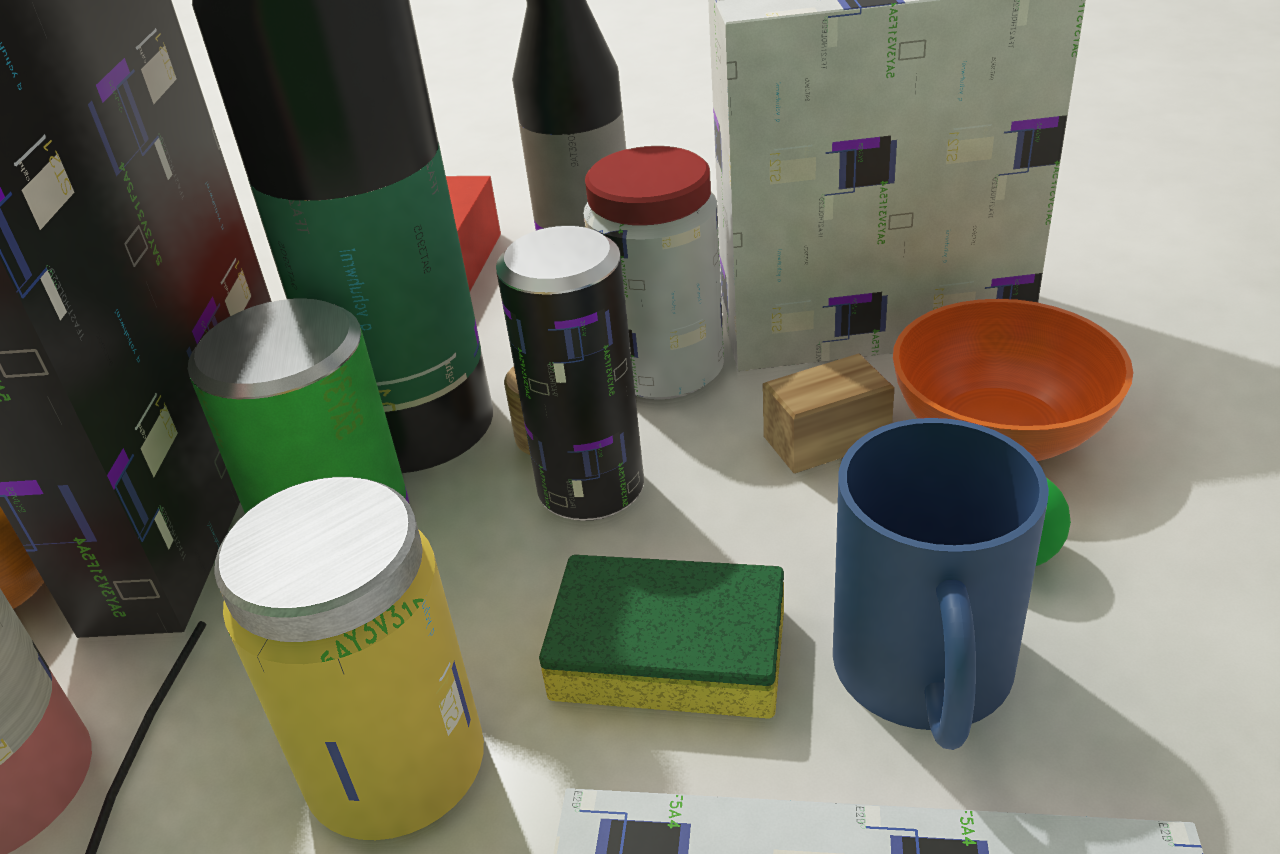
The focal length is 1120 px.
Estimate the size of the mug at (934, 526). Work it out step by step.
Actual size: about 11.8 cm
Endpoints: (898, 724), (955, 420)
Apparent size = sqrt((955 - 898)^2 + (724 - 420)^2) = 309 px
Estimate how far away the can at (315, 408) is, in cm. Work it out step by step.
Actual size: about 7.1 cm
Endpoints: (214, 437), (378, 391)
Apparent size = sqrt((378 - 214)^2 + (437 - 391)^2) = 170 px
Distance from the camera = focal length * actual size / apparent size = 1120 * 7.1 / 170 = 46.8 cm
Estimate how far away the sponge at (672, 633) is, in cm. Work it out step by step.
Actual size: about 9.3 cm
Endpoints: (549, 624), (780, 642)
Apparent size = sqrt((780 - 549)^2 + (642 - 624)^2) = 232 px
Distance from the camera = focal length * actual size / apparent size = 1120 * 9.3 / 232 = 44.9 cm
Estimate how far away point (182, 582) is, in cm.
50.1
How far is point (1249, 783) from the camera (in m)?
0.398
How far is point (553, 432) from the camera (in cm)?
50.1
